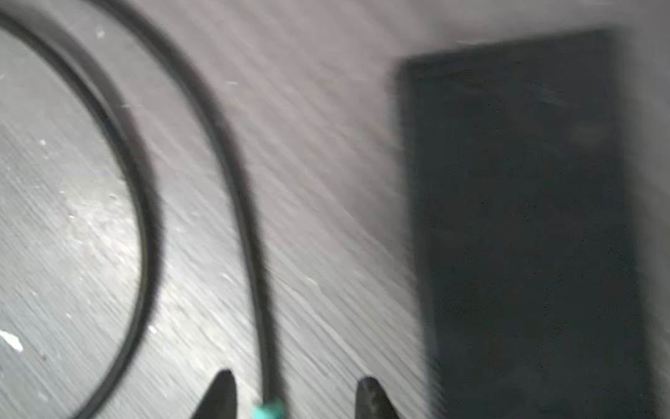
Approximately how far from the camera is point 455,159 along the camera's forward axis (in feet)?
0.44

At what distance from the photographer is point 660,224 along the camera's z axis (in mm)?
160

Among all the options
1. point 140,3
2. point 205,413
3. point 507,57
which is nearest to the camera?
point 205,413

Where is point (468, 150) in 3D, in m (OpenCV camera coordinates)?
(0.041, -0.018, 0.133)

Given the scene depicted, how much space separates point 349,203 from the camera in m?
0.16

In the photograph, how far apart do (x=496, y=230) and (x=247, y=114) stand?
96 mm

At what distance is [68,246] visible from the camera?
0.17 meters

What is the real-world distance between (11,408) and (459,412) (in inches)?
7.19

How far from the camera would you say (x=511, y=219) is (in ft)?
0.44

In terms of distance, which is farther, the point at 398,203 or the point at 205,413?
the point at 398,203

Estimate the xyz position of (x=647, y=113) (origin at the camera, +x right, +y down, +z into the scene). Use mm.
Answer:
(110, -33, 155)

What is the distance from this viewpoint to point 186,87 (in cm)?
15.9

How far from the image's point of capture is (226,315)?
0.17m

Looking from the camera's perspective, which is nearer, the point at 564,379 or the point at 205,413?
the point at 205,413

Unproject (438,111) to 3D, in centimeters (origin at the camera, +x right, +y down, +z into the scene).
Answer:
(3.1, -2.9, 13.1)

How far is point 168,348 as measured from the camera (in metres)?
0.17

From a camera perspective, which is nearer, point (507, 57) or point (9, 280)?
point (507, 57)

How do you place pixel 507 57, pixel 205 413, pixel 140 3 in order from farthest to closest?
pixel 140 3, pixel 507 57, pixel 205 413

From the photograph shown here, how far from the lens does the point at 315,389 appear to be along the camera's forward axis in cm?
17.2

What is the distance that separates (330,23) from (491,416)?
0.14 metres

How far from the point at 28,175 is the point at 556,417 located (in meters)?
0.21

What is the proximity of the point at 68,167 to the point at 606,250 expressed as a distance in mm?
197

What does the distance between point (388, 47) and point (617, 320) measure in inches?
4.33
